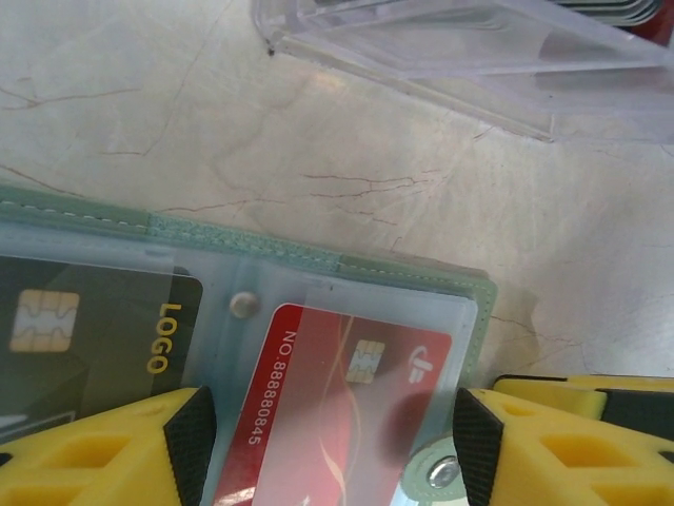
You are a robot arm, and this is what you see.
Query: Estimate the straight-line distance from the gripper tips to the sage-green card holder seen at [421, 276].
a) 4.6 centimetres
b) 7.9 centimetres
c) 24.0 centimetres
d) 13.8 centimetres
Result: a) 4.6 centimetres
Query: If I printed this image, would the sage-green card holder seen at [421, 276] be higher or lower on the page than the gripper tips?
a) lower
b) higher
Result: b) higher
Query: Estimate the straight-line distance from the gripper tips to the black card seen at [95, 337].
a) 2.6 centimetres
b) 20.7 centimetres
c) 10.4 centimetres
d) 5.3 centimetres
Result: d) 5.3 centimetres
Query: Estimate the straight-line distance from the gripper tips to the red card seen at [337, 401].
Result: 2.0 centimetres
